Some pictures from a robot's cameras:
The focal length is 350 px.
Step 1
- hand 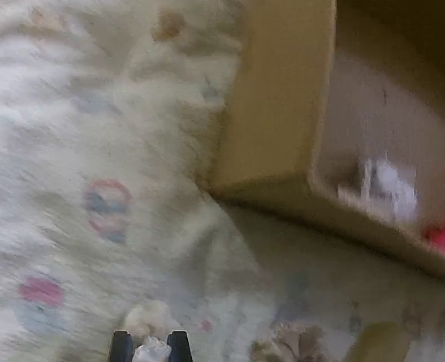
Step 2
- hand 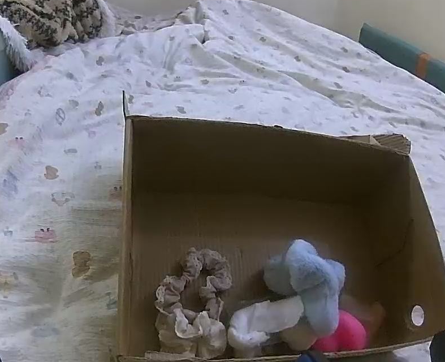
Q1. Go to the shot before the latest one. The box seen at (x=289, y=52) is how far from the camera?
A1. ~0.126 m

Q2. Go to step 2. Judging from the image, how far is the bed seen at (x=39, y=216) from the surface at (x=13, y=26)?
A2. ~0.454 m

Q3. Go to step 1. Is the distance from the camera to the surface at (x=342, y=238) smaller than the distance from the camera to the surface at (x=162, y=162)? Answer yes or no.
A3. no

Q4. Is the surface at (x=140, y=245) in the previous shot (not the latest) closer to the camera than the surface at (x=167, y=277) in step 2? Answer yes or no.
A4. yes

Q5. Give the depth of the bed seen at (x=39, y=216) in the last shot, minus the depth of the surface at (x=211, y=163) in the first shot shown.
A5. 0.160 m

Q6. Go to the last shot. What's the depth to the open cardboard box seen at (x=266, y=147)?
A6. ~0.311 m

